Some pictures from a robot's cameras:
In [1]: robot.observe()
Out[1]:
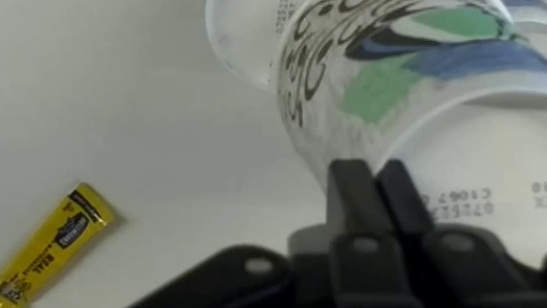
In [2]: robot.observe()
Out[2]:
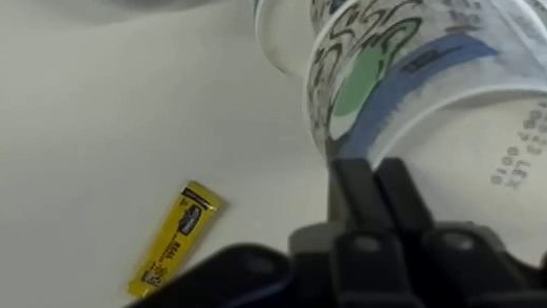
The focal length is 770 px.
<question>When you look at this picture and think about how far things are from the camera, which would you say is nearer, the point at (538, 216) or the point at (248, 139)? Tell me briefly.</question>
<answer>Closer: the point at (538, 216)</answer>
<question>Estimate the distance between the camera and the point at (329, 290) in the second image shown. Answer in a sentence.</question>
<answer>I'd estimate 12 centimeters.</answer>
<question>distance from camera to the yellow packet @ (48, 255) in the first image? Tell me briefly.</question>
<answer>45 centimeters.</answer>
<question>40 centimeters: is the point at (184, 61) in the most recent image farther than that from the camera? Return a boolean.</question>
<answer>True</answer>
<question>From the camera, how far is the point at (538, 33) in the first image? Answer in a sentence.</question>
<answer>The depth is 28 centimeters.</answer>
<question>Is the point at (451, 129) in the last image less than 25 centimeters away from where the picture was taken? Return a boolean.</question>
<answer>True</answer>
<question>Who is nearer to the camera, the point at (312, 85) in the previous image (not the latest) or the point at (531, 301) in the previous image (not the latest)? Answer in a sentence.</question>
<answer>Pretty sure it's the point at (531, 301) in the previous image (not the latest).</answer>
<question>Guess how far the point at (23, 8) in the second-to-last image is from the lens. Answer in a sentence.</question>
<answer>That's 40 centimeters.</answer>
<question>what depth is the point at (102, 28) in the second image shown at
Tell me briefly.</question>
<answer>Approximately 51 centimeters.</answer>
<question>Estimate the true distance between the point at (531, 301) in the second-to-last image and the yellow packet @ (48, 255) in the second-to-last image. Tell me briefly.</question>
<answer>About 38 centimeters.</answer>
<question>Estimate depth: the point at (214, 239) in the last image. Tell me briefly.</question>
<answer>About 57 centimeters from the camera.</answer>
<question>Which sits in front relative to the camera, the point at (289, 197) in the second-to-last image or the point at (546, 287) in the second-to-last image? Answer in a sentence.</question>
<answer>The point at (546, 287) in the second-to-last image is closer.</answer>
